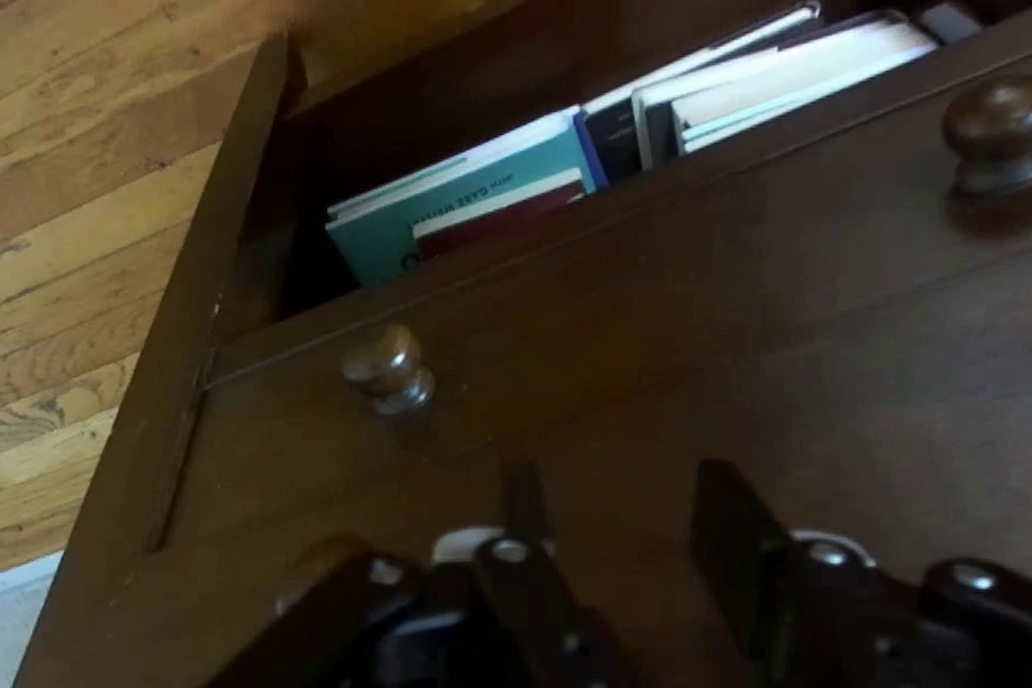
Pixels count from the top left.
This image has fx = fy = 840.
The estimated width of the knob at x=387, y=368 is 22 mm.
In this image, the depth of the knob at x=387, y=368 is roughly 262 mm.
